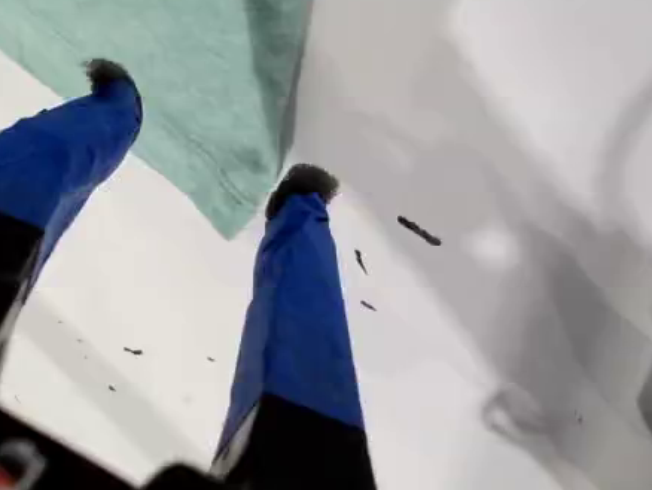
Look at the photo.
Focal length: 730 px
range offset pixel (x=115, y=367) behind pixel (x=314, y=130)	91 mm
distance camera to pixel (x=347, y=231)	240 mm
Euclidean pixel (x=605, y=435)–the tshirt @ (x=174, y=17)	190 mm
